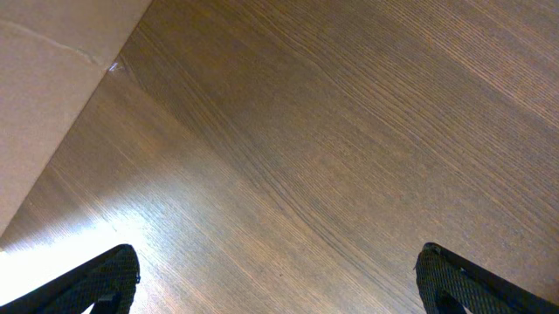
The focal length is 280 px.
> In gripper-forward terms, how far away is the cardboard near (x=63, y=35) from the tips?
Approx. 322 millimeters
> How far must I translate sideways so my jaws align with the cardboard near (x=63, y=35)?
Left: 281 millimeters
